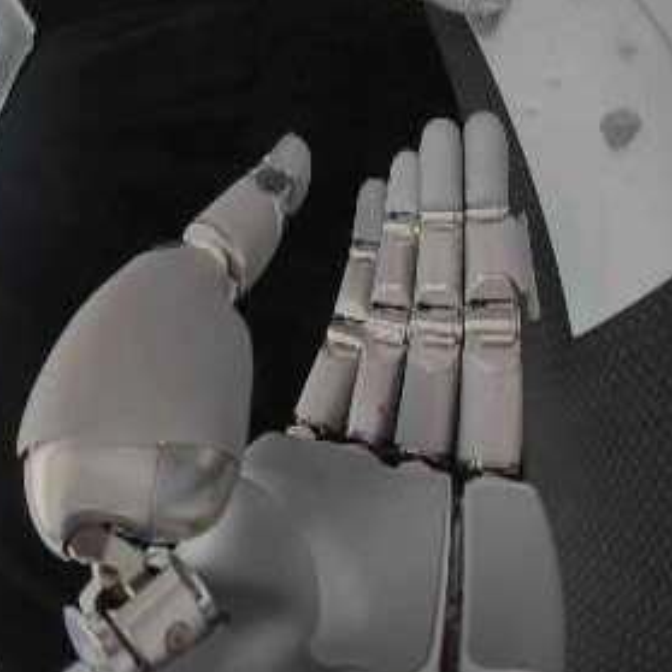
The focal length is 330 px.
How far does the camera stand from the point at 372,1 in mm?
850

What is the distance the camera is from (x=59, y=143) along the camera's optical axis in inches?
28.59

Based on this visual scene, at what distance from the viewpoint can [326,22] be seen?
32.48 inches

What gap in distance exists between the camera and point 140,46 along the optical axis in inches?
31.96

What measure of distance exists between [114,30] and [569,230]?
150.5 cm

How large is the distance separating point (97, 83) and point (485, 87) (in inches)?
47.21

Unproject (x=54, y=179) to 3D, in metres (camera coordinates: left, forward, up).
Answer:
(0.855, 0.699, 0.347)

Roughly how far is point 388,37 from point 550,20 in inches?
32.53

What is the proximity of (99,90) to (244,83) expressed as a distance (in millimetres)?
550

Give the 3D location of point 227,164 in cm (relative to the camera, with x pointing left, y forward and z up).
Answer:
(26.1, 71.8, 33.1)

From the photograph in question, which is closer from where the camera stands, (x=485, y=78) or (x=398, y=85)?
(x=485, y=78)

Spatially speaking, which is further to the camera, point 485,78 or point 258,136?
point 258,136

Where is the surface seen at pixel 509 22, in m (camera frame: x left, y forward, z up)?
(-0.174, 0.225, 0.216)

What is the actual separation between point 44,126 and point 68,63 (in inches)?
11.29

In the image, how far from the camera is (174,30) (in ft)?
2.71

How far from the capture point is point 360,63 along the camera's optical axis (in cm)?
79.1

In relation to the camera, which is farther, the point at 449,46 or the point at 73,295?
the point at 73,295

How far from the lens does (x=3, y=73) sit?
704mm

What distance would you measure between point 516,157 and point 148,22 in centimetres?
130.6

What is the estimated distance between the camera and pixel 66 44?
832mm

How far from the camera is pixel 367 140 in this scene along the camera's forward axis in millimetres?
741
